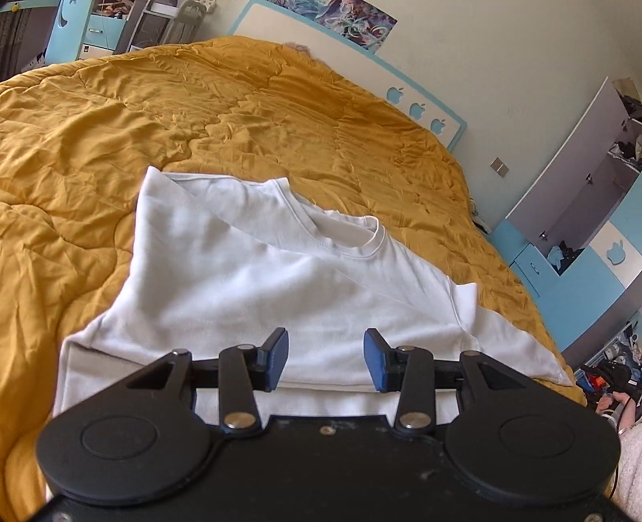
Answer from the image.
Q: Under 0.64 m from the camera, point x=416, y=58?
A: nope
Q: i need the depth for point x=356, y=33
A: Estimated at 137.1 cm.
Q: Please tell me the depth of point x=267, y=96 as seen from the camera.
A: 97.2 cm, roughly.
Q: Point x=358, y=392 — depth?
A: Depth: 23.6 cm.
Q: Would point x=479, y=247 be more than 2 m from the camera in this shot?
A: nope
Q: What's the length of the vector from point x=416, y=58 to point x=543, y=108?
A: Around 102.1 cm.
